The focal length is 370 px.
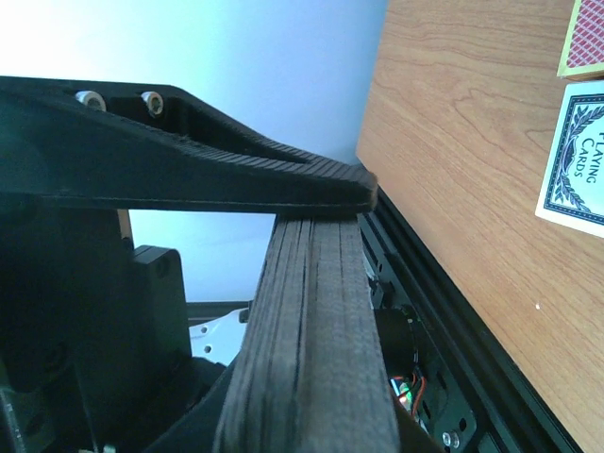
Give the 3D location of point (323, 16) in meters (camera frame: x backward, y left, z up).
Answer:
(-0.455, -0.026, 0.259)

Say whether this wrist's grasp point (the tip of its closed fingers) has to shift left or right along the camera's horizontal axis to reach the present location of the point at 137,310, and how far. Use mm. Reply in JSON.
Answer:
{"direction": "left", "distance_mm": 57}

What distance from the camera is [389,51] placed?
41.0 centimetres

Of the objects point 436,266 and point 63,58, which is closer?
point 436,266

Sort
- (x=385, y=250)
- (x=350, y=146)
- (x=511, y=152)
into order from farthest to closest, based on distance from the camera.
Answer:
1. (x=350, y=146)
2. (x=385, y=250)
3. (x=511, y=152)

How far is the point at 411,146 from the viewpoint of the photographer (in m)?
0.356

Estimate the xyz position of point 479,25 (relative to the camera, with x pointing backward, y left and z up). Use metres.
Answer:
(-0.262, -0.127, 0.143)

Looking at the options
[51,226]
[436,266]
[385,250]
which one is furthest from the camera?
[385,250]

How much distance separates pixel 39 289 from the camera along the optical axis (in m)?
0.091

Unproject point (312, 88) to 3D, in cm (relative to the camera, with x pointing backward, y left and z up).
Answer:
(-50.0, -1.4, 18.6)

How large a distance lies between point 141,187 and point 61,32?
0.486 meters

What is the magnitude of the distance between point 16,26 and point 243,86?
10.32 inches

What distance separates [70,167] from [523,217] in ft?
0.762

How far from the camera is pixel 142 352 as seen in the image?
0.422 feet

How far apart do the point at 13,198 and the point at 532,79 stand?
9.94 inches

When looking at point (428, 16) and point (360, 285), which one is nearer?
point (360, 285)

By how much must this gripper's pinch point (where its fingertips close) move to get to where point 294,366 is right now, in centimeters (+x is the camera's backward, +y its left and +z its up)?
(4.0, 0.2, 1.3)

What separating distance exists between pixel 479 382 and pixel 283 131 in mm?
393

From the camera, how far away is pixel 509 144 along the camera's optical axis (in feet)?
0.763

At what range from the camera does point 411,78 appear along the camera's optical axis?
360mm

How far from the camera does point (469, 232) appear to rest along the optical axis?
269 millimetres

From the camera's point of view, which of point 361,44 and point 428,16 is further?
point 361,44

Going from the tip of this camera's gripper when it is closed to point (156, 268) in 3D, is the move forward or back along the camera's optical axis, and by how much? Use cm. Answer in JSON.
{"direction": "forward", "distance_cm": 3.2}

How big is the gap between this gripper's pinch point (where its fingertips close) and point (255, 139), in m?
0.061

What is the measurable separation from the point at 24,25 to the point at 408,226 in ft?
1.594

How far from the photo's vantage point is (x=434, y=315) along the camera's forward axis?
1.041ft

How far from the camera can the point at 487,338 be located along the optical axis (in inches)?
10.28
